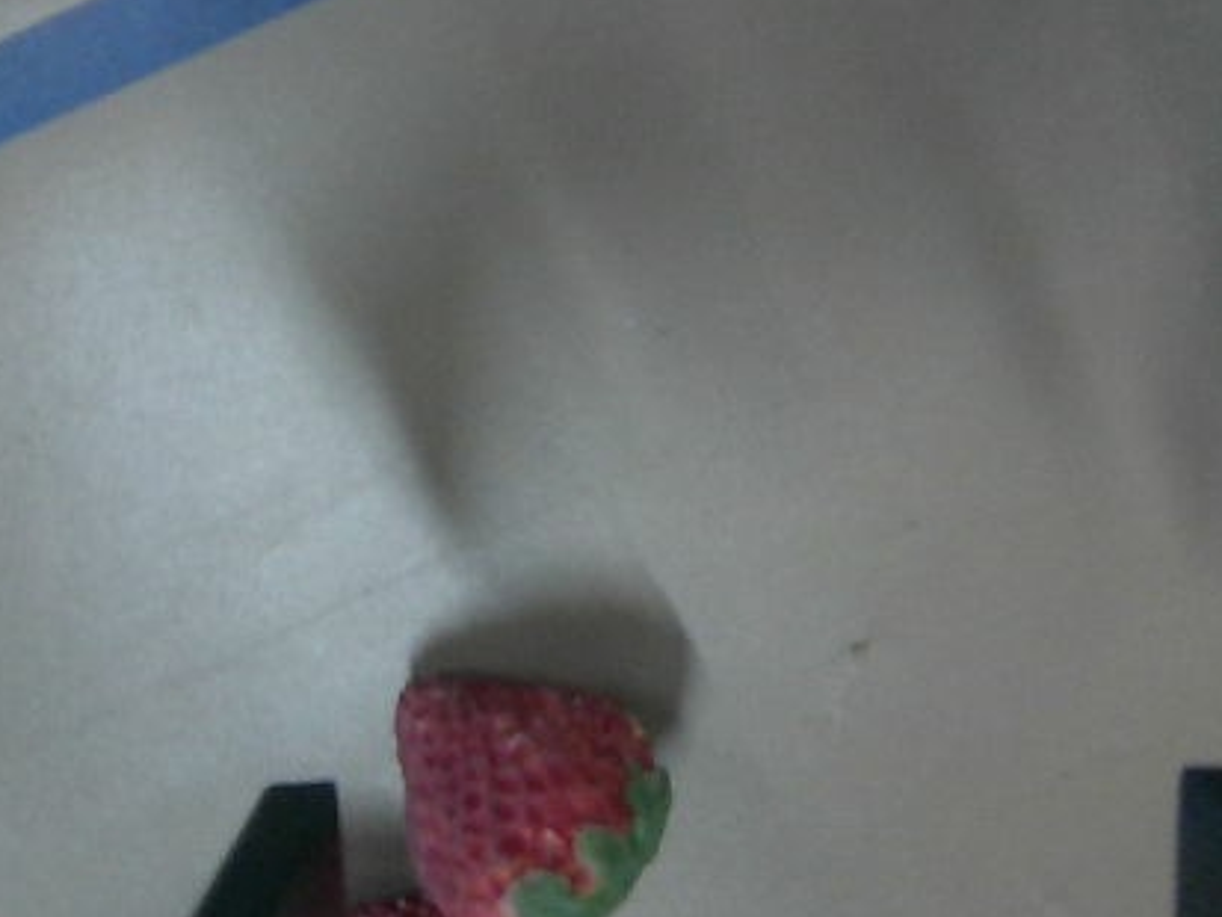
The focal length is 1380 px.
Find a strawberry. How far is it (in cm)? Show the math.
Pixel: (534, 782)
Opposite edges: (409, 825), (664, 825)
Apparent size = 664 - 409 = 255 px
True size ~ 3.1 cm
Distance = focal length * true size / apparent size = 1380 * 3.1 / 255 = 16.8 cm
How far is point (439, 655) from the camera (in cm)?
18.0
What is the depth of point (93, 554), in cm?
17.2
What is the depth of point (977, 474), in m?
0.176
